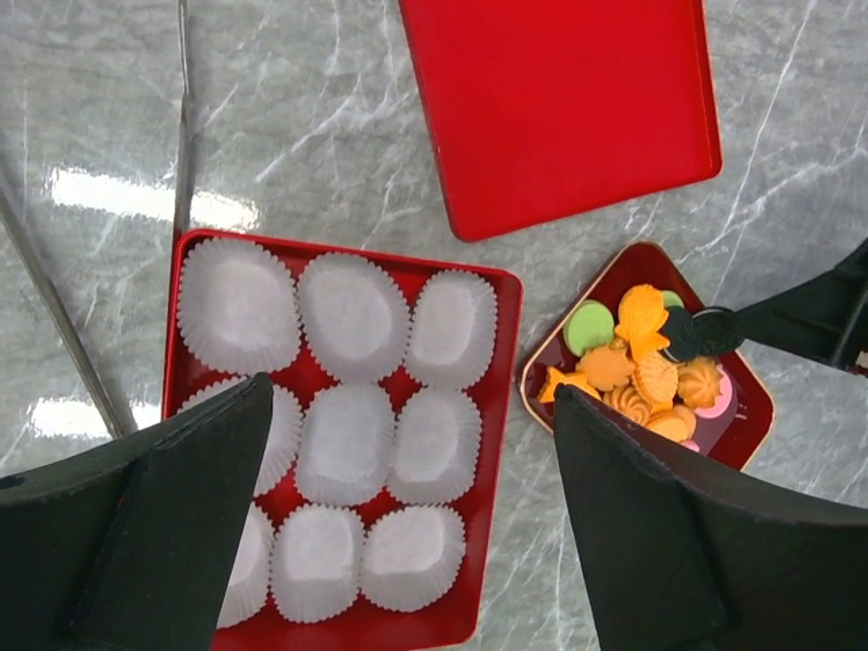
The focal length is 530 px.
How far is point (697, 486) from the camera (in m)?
0.077
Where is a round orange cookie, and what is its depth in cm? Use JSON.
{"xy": [700, 376], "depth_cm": 42.9}
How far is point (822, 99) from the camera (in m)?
0.485
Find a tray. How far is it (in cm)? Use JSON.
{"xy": [448, 623], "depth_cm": 35.6}
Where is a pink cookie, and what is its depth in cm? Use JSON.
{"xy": [724, 399], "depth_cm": 44.3}
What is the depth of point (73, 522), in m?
0.069
